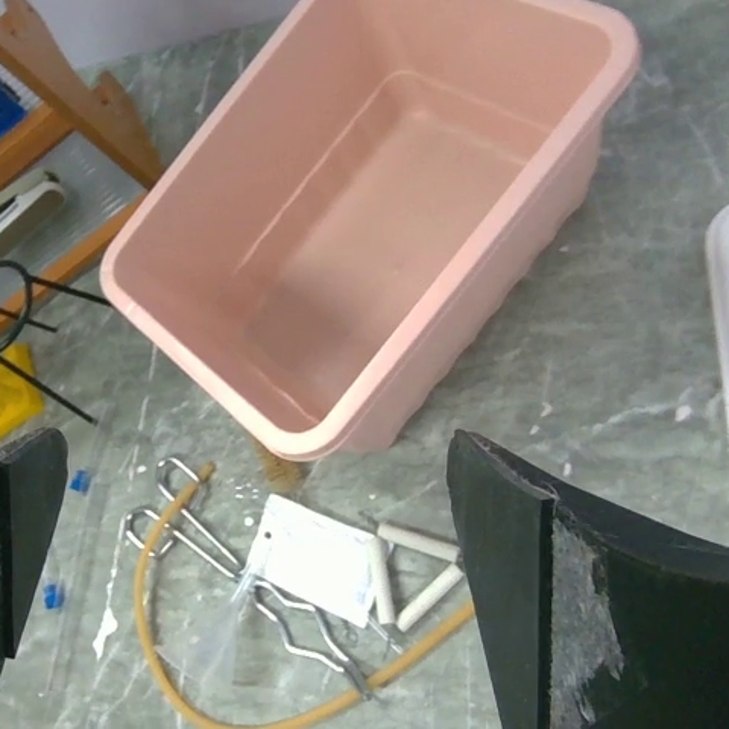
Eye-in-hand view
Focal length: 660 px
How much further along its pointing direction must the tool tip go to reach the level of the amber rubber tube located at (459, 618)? 61 mm.
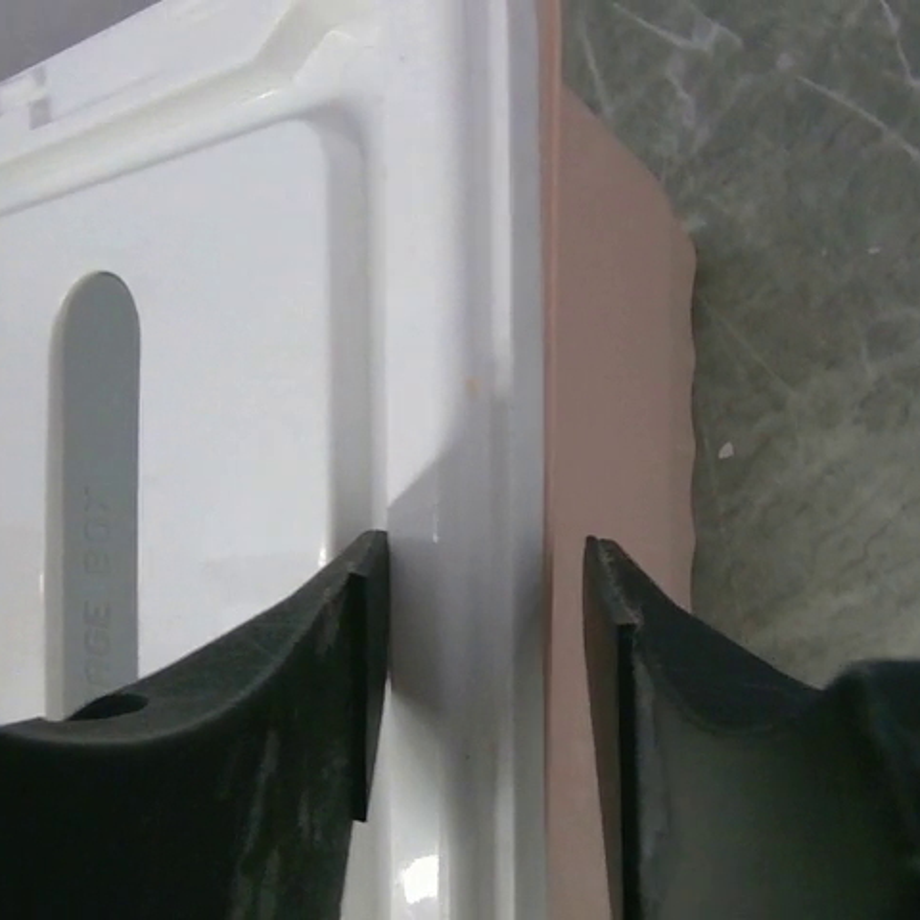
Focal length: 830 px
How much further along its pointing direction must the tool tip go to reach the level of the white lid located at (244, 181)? 59 mm.
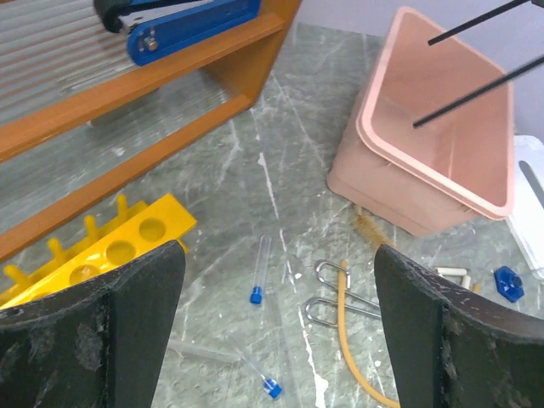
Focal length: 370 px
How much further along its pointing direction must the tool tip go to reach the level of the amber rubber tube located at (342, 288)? 127 mm.
